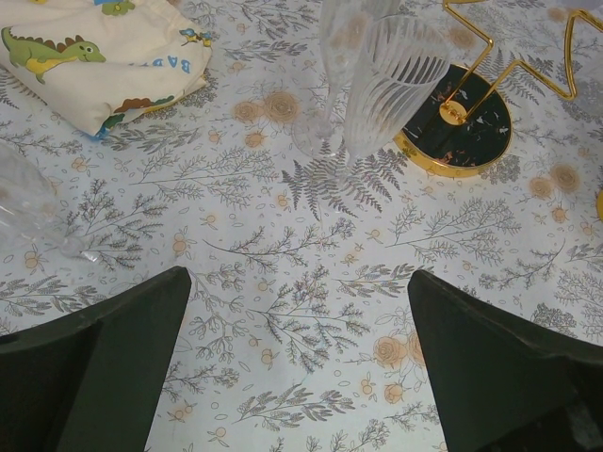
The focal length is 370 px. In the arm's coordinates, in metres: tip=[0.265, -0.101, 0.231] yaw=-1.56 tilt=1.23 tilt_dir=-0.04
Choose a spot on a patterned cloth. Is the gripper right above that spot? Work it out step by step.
Patterned cloth: pixel (298, 357)
Spot straight below the gripper: (267, 327)
Gap right in the picture ≈ 0.030 m
Gap up in the picture ≈ -0.027 m
Picture right, in the arm's axes = (cos(yaw), sin(yaw)) = (cos(-1.56), sin(-1.56)) = (0.011, -1.000)
Picture up, in the arm's axes = (-sin(yaw), cos(yaw)) = (1.000, 0.011)
Move = gap right * picture right + gap up * picture up = 0.030 * (0.011, -1.000) + (-0.027) * (1.000, 0.011) = (-0.027, -0.030) m
New position = tip + move = (0.265, -0.101) + (-0.027, -0.030) = (0.238, -0.131) m
Distance to move = sqrt((-0.027)^2 + (-0.030)^2) = 0.040 m
Lined up (within 0.02 m)? 0.040 >= 0.02, so no
